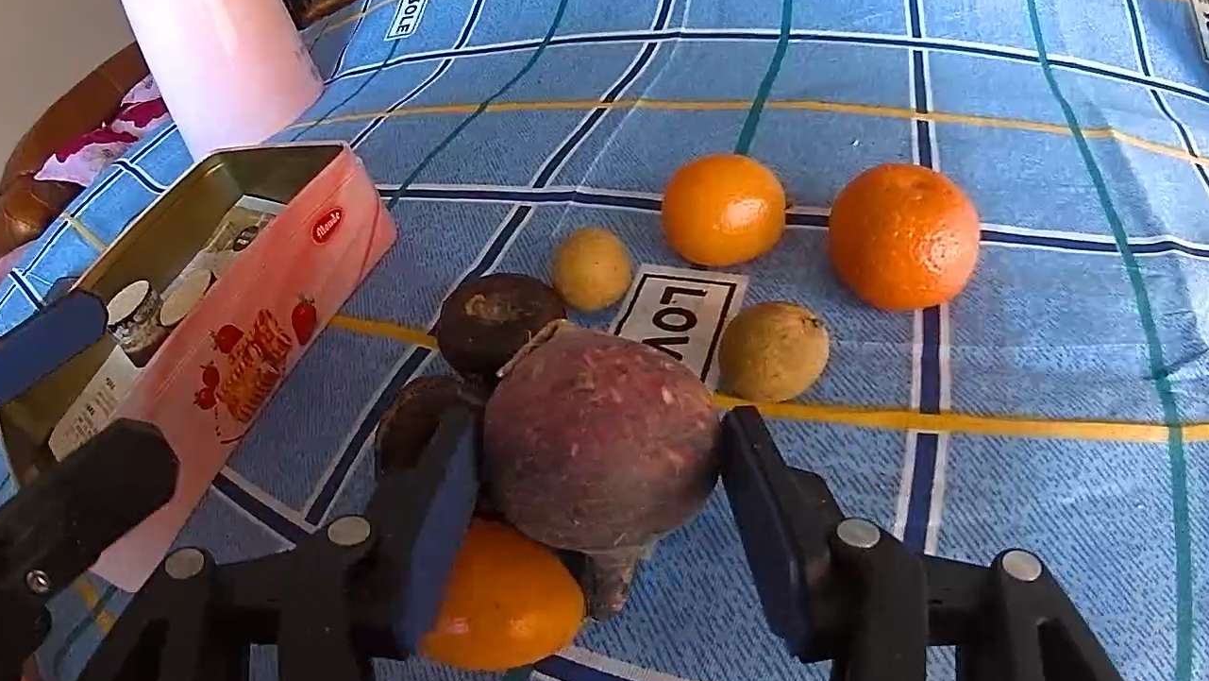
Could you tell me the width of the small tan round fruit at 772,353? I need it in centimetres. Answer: Roughly 2.8 centimetres.
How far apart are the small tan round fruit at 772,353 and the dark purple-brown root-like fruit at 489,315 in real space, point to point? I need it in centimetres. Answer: Around 7.9 centimetres, point to point.
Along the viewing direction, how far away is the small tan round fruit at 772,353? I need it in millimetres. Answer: 136 millimetres, roughly.
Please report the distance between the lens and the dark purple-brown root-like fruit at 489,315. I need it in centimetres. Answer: Roughly 16.3 centimetres from the viewpoint.
